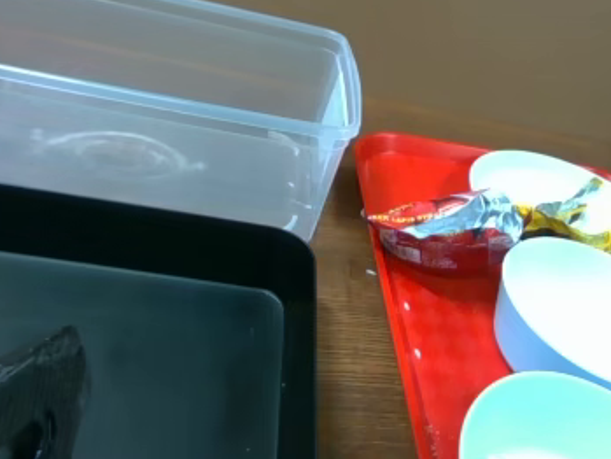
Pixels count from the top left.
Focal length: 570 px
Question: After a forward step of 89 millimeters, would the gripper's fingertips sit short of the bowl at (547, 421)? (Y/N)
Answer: Y

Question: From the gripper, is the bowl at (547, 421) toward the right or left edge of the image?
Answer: right

